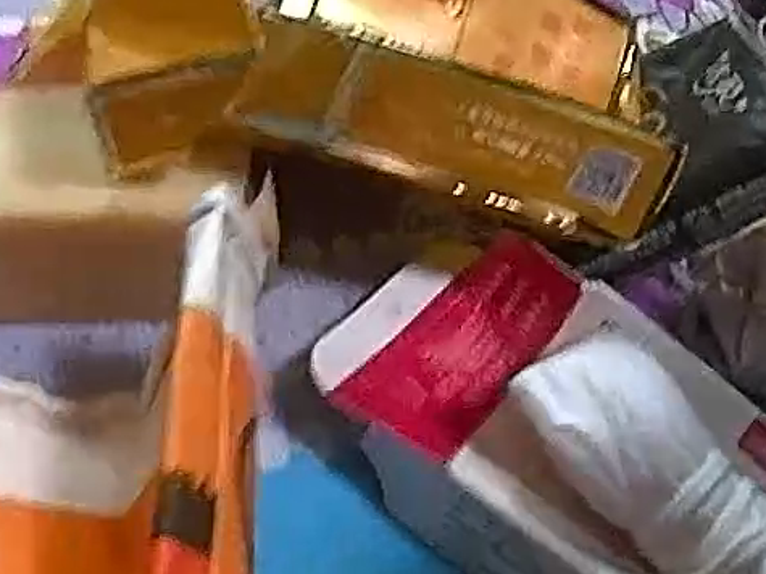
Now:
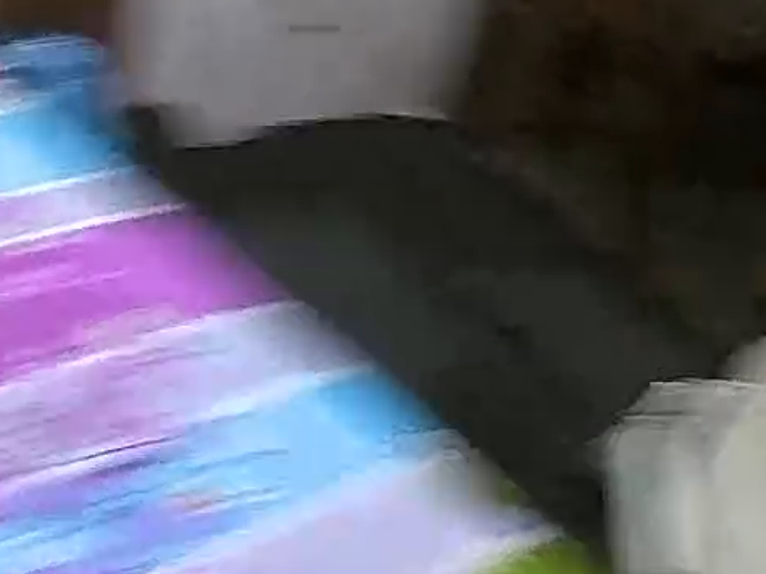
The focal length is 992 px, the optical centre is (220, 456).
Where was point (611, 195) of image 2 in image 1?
out of view
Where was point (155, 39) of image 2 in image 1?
out of view
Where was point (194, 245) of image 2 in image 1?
out of view
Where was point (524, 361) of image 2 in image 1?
out of view
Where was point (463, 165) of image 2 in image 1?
out of view
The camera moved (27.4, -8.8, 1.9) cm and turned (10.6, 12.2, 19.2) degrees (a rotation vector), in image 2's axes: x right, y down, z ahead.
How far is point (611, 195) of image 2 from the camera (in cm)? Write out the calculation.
Match in image 1: out of view, so can't triangulate
Depth ≈ 161.6 cm
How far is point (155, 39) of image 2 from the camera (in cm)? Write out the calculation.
Match in image 1: out of view, so can't triangulate
Depth ≈ 115.5 cm
